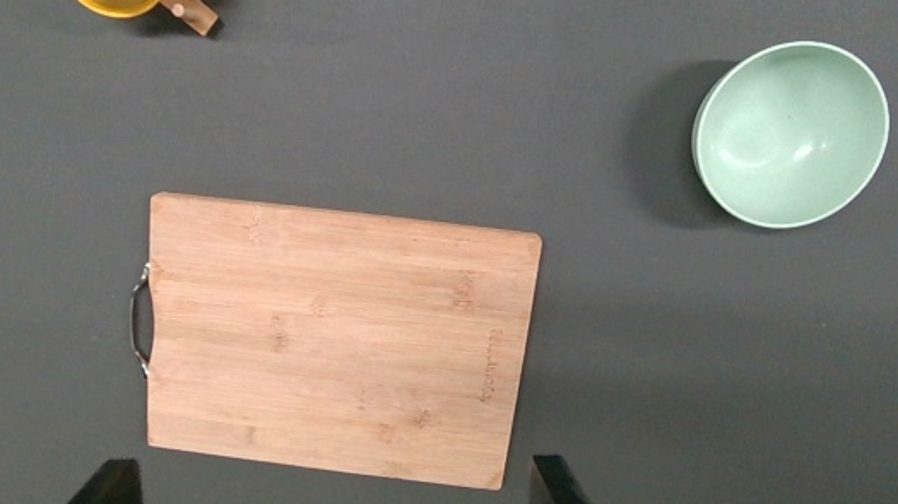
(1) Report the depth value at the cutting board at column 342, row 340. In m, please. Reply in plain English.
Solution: The cutting board at column 342, row 340 sits about 0.579 m away.
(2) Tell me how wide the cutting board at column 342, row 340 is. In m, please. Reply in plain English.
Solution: My estimate is 0.328 m.
